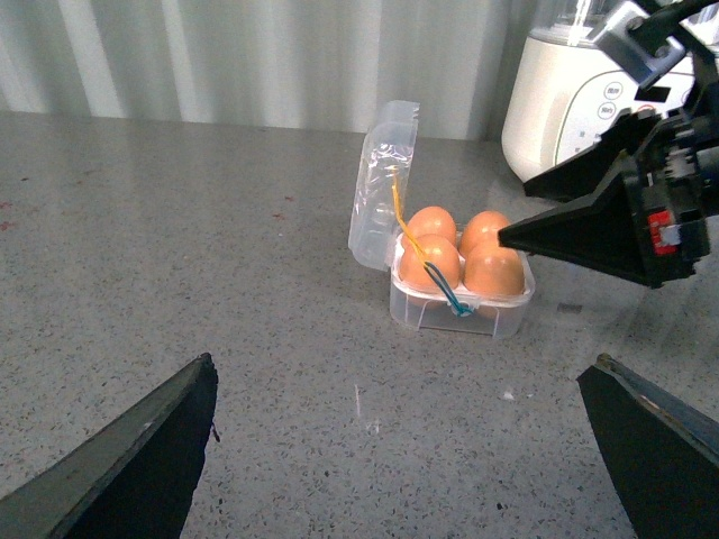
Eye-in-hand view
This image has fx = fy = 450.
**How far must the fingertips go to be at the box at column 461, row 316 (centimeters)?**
21.3 cm.

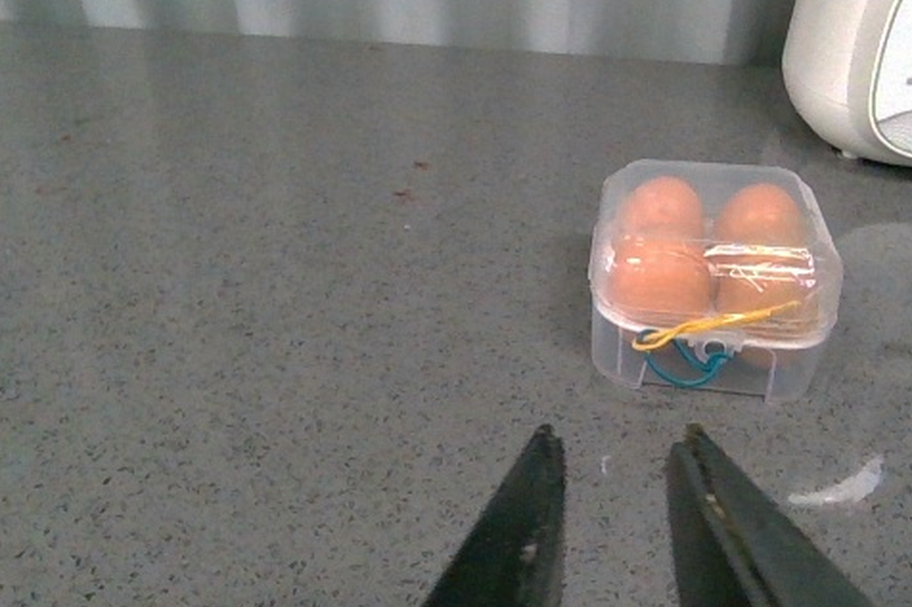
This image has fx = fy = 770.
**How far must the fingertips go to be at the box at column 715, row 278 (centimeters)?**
21.4 cm.

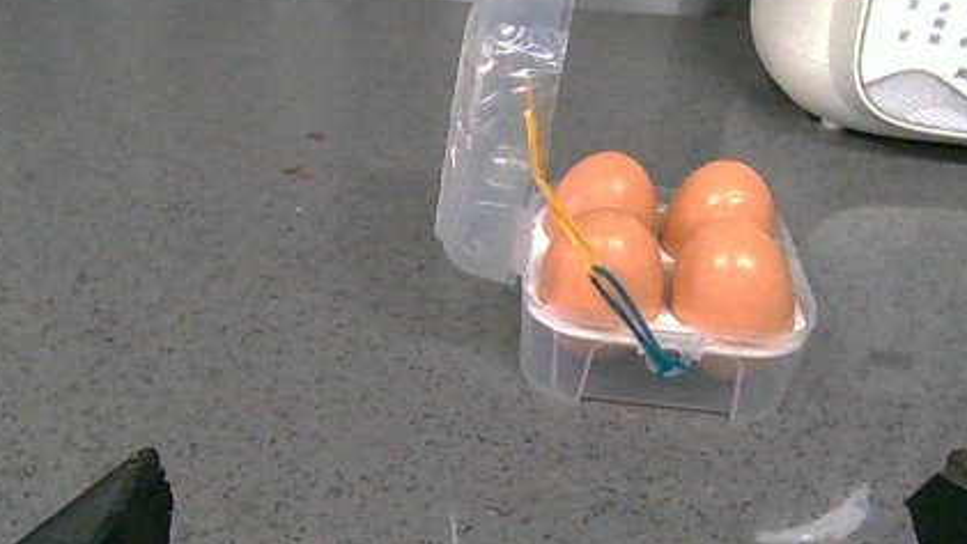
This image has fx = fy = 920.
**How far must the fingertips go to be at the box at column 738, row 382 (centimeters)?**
22.7 cm.

